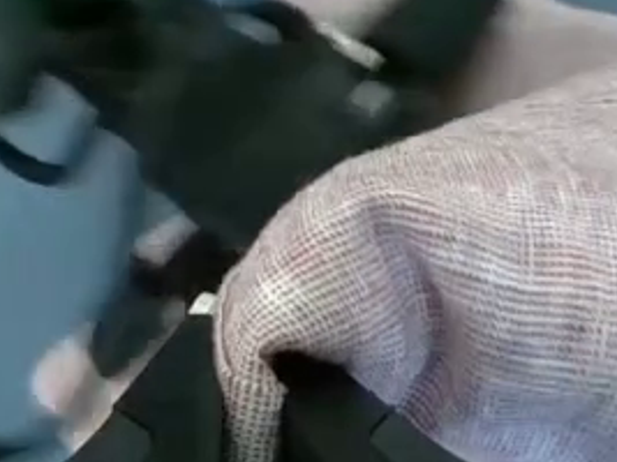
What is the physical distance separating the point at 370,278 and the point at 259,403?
22 mm

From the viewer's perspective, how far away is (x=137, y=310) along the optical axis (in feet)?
0.850

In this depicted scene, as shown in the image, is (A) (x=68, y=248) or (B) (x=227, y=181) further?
(A) (x=68, y=248)

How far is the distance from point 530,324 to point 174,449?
0.187 feet

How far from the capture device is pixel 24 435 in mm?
375

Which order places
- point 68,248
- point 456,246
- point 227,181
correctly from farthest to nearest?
1. point 68,248
2. point 227,181
3. point 456,246

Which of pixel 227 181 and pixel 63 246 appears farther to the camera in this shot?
pixel 63 246

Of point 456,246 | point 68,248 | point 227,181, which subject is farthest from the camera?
point 68,248

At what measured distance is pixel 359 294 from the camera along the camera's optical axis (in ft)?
0.303

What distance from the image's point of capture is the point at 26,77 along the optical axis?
0.623 ft

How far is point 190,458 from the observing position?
6.4 cm

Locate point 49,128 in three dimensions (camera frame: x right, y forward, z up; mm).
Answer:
(-145, 403, 58)

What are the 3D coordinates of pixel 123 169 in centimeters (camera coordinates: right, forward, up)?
(-9.8, 38.5, 3.2)

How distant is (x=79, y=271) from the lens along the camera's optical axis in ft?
1.252

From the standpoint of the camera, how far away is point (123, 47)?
232 mm

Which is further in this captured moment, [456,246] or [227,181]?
[227,181]

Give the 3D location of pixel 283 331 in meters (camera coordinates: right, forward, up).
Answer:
(-0.003, 0.088, -0.012)

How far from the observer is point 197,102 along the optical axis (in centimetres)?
22.1

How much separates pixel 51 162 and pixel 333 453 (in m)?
0.364

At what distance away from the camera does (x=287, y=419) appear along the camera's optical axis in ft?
0.251

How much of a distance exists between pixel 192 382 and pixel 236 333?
1.1cm

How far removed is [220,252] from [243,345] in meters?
0.172

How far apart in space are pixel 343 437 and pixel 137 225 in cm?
31.7
